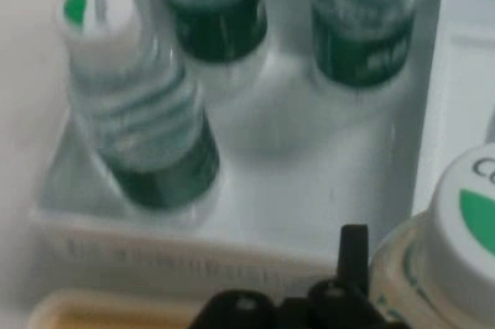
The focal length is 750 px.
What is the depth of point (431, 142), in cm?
39.7
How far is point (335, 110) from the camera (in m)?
0.496
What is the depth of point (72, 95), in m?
0.337
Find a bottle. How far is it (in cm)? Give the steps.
Location: (136, 106)
Endpoints: (81, 132), (182, 65)
Apparent size = √((182 - 81)² + (132 - 65)²) = 121 px
Physical size ≈ 5.8 cm
Depth = focal length × physical size / apparent size = 750 × 5.8 / 121 = 36.0 cm
